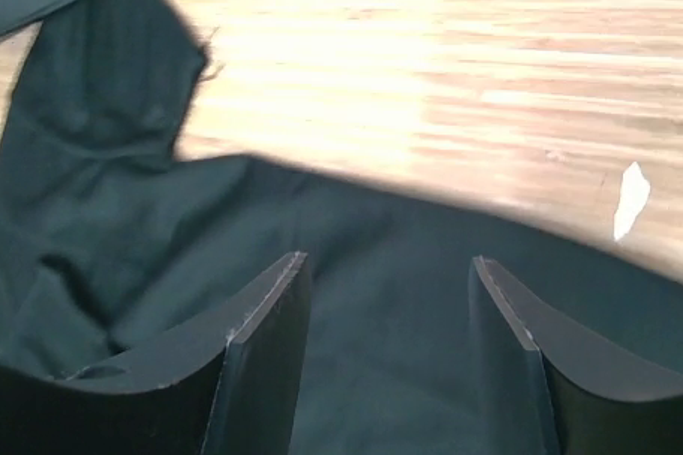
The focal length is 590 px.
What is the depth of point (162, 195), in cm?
35.9
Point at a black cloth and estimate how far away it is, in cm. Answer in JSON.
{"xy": [104, 238], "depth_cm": 39.0}
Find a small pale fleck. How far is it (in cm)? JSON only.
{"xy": [632, 196], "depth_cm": 22.6}
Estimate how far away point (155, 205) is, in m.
0.363
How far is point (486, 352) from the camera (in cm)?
12.3
